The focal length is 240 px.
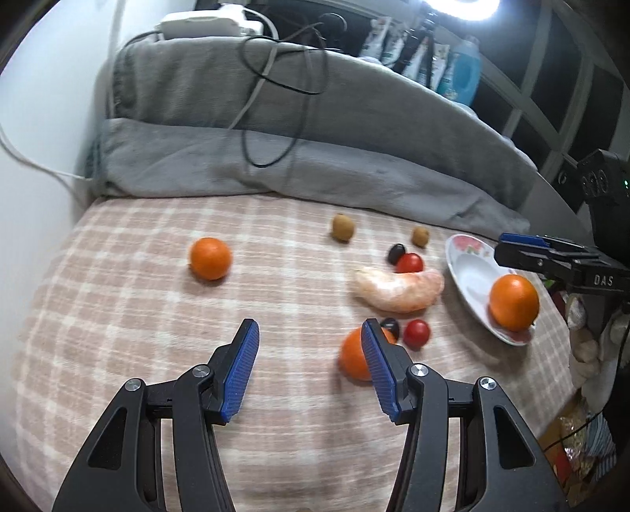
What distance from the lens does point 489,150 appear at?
315 millimetres

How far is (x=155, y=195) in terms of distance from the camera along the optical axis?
9.65 inches

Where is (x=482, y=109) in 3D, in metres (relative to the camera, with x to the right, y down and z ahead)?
(0.644, -0.566, 0.591)

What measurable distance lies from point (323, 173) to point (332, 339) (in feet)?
0.66

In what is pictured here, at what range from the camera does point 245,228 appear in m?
0.25

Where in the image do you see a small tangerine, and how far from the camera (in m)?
(352, 356), 0.151 m

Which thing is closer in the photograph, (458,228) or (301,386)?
(301,386)

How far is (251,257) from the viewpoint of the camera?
0.22m

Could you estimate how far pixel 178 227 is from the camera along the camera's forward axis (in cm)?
22.5

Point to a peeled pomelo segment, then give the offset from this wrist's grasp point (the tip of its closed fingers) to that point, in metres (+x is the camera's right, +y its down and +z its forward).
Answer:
[398, 288], offset (0.079, -0.011, 0.074)

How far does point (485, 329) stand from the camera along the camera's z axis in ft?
0.74

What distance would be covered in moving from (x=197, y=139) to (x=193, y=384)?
28.9 cm

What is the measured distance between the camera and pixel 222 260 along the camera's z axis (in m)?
0.18

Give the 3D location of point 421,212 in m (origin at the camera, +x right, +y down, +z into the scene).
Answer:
(0.174, -0.077, 0.342)

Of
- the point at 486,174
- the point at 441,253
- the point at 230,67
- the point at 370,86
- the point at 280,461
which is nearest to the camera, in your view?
the point at 280,461

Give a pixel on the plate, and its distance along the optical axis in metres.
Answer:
(468, 272), 0.285 metres

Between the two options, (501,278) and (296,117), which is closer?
(501,278)

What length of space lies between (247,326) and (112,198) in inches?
10.95

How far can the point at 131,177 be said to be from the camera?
22.4 cm

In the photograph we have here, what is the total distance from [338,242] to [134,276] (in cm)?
21.2

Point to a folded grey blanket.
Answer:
[278,168]
